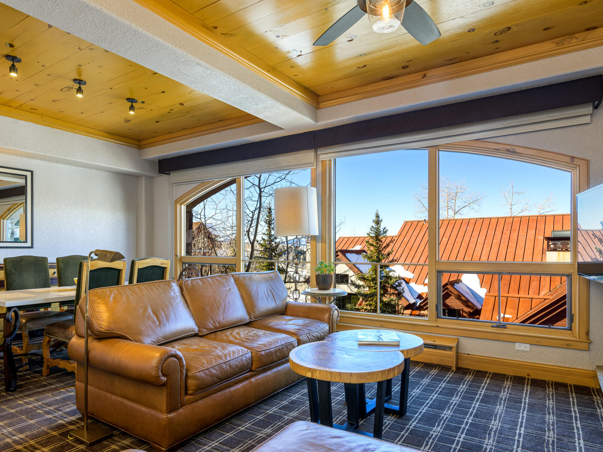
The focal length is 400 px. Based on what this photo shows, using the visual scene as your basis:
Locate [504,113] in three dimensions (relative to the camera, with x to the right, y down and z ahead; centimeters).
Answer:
(178, -98, 365)

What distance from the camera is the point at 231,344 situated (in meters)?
2.69

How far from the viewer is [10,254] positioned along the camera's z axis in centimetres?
471

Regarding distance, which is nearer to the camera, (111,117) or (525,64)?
(525,64)

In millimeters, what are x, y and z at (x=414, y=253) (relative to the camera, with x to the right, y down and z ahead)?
(1186, 300, 4257)

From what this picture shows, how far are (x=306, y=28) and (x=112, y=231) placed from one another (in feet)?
14.4

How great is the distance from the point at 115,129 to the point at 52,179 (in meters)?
1.05

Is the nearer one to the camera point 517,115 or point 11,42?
point 11,42

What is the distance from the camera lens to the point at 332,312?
12.1ft

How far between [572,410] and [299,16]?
10.9 feet

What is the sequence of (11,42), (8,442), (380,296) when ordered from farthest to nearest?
(380,296)
(11,42)
(8,442)

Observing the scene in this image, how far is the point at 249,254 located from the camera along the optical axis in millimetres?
5511

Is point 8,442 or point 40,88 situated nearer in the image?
point 8,442

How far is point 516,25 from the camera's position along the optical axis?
302 cm

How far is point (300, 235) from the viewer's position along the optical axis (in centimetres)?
434

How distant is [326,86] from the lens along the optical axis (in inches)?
162

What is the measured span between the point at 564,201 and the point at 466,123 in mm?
1086

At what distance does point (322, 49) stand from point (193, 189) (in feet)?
11.2

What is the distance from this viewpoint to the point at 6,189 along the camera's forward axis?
4711mm

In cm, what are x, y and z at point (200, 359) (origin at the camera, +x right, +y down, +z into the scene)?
(-61, 81, 234)

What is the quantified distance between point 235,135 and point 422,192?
94.5 inches

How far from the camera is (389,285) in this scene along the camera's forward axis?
4394mm

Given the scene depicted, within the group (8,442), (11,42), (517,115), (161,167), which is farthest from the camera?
(161,167)
